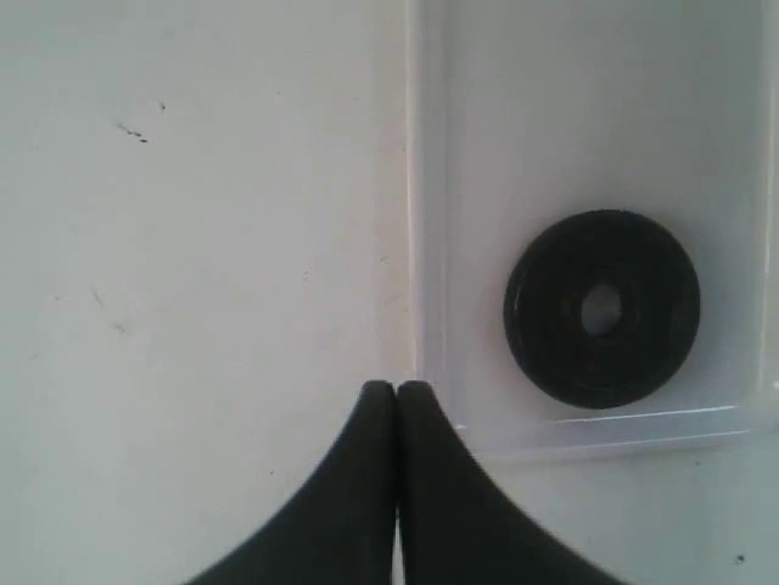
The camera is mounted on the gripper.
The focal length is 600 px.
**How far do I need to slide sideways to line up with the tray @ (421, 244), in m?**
Right 0.014 m

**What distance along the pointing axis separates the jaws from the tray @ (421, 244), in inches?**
~6.3 in

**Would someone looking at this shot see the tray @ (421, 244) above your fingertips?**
Yes

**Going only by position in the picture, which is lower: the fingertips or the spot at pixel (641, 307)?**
The fingertips

